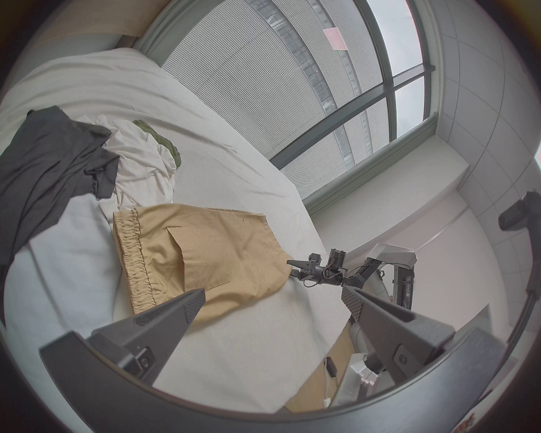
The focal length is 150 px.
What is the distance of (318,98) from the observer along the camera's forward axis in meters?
1.07

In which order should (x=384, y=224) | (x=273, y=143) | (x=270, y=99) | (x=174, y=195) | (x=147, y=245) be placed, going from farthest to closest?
(x=384, y=224)
(x=273, y=143)
(x=270, y=99)
(x=174, y=195)
(x=147, y=245)

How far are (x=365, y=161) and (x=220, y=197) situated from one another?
1.90 metres

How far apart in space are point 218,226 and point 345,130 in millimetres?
1622

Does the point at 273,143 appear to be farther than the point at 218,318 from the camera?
Yes

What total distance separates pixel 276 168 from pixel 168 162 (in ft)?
3.95

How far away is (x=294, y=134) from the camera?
1.33m

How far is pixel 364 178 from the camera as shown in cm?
177.1

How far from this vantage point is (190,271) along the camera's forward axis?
0.20 m

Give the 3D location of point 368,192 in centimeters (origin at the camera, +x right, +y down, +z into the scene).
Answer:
(139.0, -33.4, 181.4)

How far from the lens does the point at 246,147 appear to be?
96.9 cm

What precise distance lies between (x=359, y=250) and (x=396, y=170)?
128.9 cm

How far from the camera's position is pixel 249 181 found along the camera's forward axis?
2.197 ft

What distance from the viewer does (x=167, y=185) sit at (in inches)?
9.79

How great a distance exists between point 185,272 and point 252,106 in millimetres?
1284

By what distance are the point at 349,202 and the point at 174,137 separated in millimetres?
2122

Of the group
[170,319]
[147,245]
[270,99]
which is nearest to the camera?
[170,319]

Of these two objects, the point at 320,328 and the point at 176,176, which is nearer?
the point at 176,176

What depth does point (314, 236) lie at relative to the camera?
1147 millimetres

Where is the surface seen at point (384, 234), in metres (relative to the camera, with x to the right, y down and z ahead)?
(1.545, 0.237, 1.655)

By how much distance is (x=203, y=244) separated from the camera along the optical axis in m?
0.25

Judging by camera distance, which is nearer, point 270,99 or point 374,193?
point 270,99

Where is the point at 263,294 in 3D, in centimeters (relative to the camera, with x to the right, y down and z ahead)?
(-1.6, 18.8, 32.7)
